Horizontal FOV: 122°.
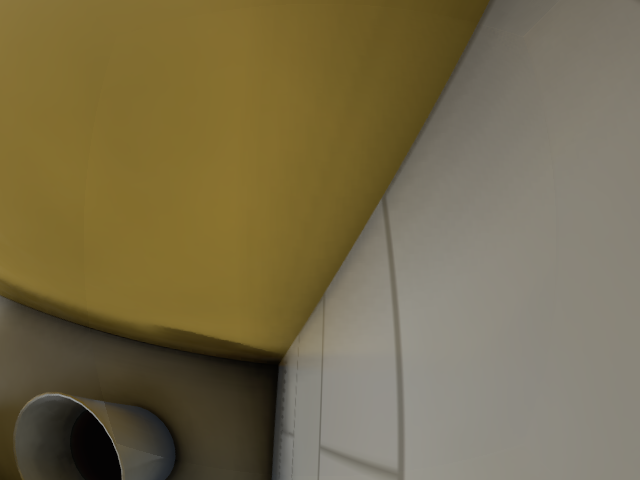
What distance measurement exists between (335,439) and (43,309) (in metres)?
0.41

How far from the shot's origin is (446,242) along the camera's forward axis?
5.3cm

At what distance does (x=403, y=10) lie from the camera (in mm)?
44

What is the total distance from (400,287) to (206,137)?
2.45 inches

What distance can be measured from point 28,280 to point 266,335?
0.765 feet

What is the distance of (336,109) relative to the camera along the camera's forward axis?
0.07m

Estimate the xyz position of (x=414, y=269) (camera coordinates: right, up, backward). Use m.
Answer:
(0.021, -0.006, -0.064)

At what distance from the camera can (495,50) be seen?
40 mm

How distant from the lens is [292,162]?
80 millimetres

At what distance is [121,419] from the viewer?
0.17 meters

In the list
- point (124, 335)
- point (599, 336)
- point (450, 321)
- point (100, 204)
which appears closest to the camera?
point (599, 336)

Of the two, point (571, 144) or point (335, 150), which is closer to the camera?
point (571, 144)

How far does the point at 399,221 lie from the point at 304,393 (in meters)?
0.13

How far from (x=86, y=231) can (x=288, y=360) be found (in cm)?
19.8

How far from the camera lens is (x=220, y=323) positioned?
8.14 inches

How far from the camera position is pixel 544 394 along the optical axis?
2.5 cm

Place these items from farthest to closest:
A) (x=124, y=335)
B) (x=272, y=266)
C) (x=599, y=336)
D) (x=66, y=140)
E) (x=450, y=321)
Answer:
(x=124, y=335), (x=272, y=266), (x=66, y=140), (x=450, y=321), (x=599, y=336)

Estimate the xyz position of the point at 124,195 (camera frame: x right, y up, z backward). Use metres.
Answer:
(-0.070, 0.016, -0.091)

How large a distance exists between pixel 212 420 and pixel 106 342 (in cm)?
16.3

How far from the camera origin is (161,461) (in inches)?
7.69

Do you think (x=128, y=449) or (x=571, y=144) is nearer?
(x=571, y=144)

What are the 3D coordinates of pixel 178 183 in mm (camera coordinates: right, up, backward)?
(-45, 18, -87)

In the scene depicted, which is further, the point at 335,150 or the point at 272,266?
the point at 272,266
